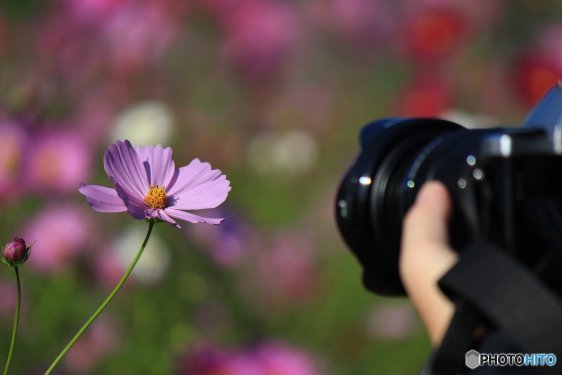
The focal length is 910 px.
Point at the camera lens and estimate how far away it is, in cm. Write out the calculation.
Location: (400, 186)
Opposite edges: (363, 279), (445, 122)
Size in pixels = sqrt((445 - 363)^2 + (279 - 122)^2) = 177 px
True size: about 10.1 cm
Distance from the camera = focal length * true size / size in pixels = 910 * 10.1 / 177 = 51.9 cm
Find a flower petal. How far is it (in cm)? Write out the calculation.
Location: (202, 195)
Opposite edges: (170, 206), (230, 186)
Size in pixels = sqrt((230 - 170)^2 + (206 - 186)^2) = 63 px
True size: about 2.7 cm
Distance from the camera = focal length * true size / size in pixels = 910 * 2.7 / 63 = 39.0 cm
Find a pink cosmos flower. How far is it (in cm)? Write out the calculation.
Location: (157, 185)
Opposite edges: (80, 183), (226, 193)
Size in pixels = sqrt((226 - 80)^2 + (193 - 183)^2) = 146 px
True size: about 6.3 cm
Distance from the camera = focal length * true size / size in pixels = 910 * 6.3 / 146 = 39.3 cm
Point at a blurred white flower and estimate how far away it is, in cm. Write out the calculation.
Location: (283, 152)
Opposite edges: (248, 154), (318, 151)
Size in pixels = sqrt((318 - 248)^2 + (154 - 151)^2) = 70 px
True size: about 7.4 cm
Distance from the camera = focal length * true size / size in pixels = 910 * 7.4 / 70 = 96.2 cm
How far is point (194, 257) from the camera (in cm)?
87.0
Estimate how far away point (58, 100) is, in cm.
87.7
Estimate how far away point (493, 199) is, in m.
0.411
